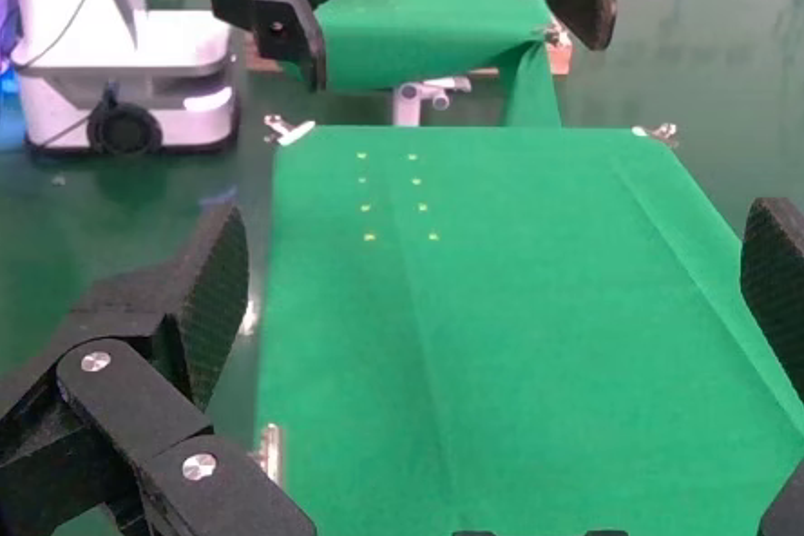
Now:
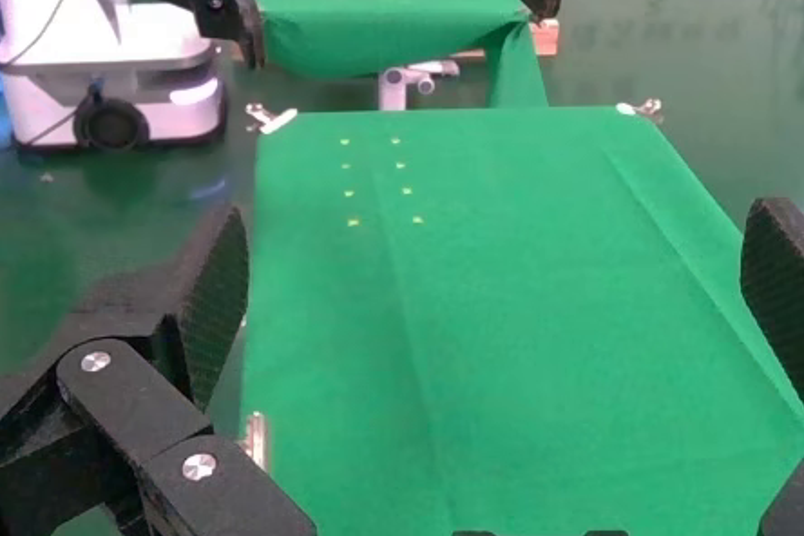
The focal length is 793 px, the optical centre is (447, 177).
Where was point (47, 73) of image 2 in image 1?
[64, 76]
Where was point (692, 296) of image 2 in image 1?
[706, 322]
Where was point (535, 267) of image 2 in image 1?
[549, 287]
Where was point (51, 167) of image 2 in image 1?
[63, 170]
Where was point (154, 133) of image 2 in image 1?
[167, 139]
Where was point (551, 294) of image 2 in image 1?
[565, 315]
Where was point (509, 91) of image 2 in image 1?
[524, 110]
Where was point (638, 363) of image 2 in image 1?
[651, 387]
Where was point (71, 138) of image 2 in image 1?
[84, 141]
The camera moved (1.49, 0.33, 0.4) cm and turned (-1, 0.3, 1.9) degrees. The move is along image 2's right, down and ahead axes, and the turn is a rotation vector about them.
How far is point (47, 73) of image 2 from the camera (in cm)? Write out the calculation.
Match in image 1: (64, 76)
Lens distortion: small
With the camera's turn undone = (64, 76) rotated by (1, -0.3, -1.9) degrees = (55, 75)
Disparity in x = 55 − 47 = 8 px, too small to triangulate
Depth ≈ 172.0 cm
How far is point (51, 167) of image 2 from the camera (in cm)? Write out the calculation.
Match in image 1: (63, 170)
Lens distortion: small
With the camera's turn undone = (63, 170) rotated by (1, -0.3, -1.9) degrees = (58, 169)
Disparity in x = 58 − 51 = 7 px, too small to triangulate
Depth ≈ 179.2 cm
